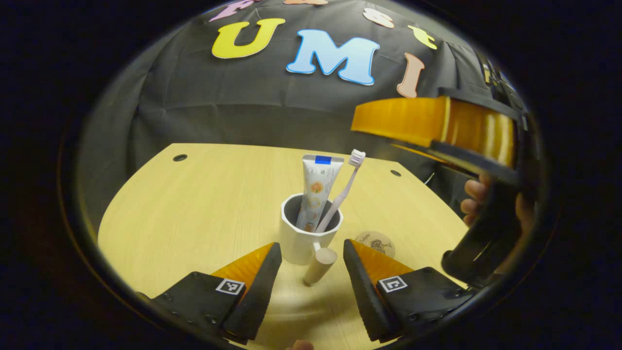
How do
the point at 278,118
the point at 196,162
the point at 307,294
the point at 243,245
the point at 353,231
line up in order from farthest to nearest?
the point at 278,118 > the point at 196,162 > the point at 353,231 > the point at 243,245 > the point at 307,294

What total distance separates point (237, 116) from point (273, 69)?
0.26m

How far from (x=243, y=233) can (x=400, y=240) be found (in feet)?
1.11

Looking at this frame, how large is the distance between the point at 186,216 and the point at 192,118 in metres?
0.58

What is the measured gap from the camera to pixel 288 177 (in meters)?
0.45

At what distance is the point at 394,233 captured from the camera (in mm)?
315

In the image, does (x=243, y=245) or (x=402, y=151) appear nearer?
(x=243, y=245)

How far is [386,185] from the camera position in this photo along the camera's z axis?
520 mm

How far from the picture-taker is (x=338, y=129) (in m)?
0.61

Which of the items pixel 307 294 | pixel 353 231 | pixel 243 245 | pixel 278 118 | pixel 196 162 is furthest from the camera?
pixel 278 118

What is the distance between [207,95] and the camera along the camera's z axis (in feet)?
1.50

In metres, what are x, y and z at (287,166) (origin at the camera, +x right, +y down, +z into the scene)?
(-0.076, -0.055, 0.508)

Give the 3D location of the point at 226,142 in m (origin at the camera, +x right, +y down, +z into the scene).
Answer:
(-0.383, -0.196, 0.612)

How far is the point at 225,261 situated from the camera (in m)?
0.19

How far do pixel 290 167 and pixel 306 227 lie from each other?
1.055 ft

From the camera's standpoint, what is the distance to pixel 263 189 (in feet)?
1.23

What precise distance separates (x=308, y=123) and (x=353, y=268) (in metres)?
0.60

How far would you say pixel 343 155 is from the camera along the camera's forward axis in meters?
0.68

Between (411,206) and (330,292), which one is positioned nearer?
(330,292)

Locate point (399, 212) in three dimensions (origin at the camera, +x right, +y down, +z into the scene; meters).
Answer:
(0.257, 0.104, 0.393)

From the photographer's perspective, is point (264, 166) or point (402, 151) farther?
point (402, 151)

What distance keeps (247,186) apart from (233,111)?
16.17 inches

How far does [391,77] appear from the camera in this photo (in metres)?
0.46
